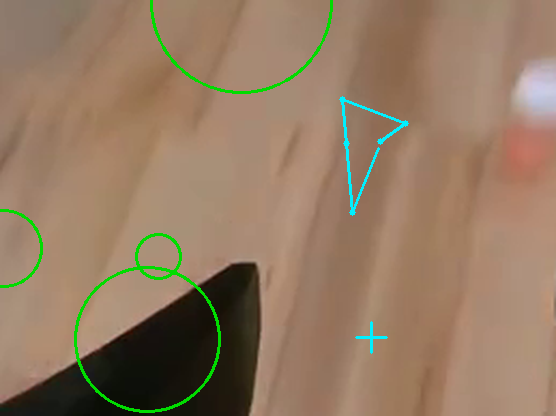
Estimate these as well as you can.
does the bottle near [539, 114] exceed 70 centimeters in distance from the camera No
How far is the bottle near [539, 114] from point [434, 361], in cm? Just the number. 12.5
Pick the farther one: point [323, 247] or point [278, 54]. point [278, 54]
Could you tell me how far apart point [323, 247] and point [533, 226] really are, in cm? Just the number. 10.5
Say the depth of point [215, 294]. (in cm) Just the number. 9.4
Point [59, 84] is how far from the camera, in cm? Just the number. 41.2
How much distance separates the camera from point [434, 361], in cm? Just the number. 31.8
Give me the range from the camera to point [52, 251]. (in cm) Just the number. 36.2
